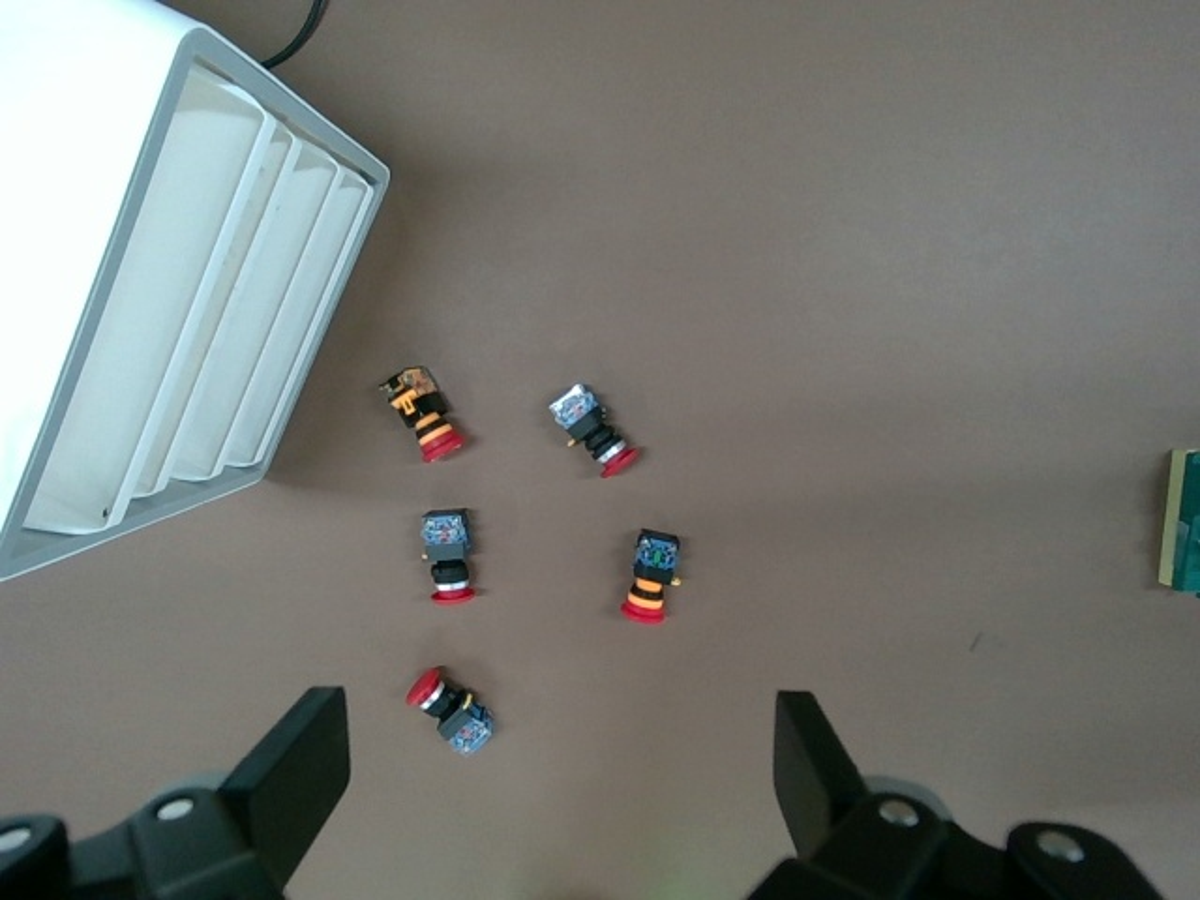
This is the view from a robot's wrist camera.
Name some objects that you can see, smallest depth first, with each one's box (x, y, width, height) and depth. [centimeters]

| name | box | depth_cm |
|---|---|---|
| white plastic container | [0, 0, 388, 579] | 37.3 |
| small toy figure | [379, 366, 86, 97] | 59.3 |
| small toy figure | [549, 384, 90, 94] | 59.6 |
| small toy figure | [621, 529, 61, 95] | 61.2 |
| small toy figure | [422, 508, 54, 96] | 61.6 |
| small toy figure | [407, 668, 86, 88] | 64.4 |

